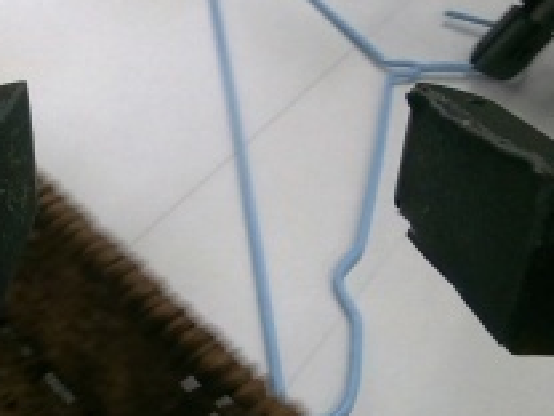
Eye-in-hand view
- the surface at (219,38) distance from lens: 0.357 m
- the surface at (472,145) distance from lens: 0.098 m
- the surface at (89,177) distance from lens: 0.279 m
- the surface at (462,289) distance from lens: 0.103 m
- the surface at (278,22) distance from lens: 0.377 m
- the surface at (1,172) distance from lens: 0.089 m
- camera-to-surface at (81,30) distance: 0.338 m
